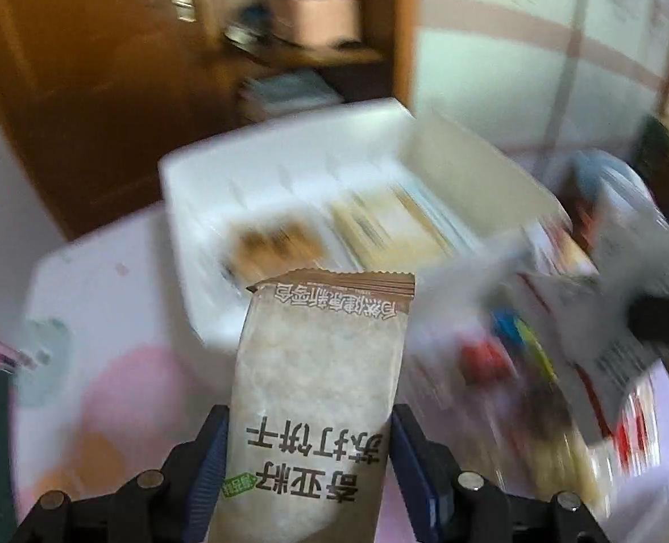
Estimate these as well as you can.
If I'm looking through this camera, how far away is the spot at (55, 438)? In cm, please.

roughly 22 cm

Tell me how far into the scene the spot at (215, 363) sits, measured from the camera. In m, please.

roughly 0.27 m

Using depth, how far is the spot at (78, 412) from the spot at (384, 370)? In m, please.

roughly 0.29 m

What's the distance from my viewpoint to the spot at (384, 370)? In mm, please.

roughly 117 mm

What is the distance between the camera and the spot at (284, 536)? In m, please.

roughly 0.09 m

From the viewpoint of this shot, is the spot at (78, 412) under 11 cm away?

no

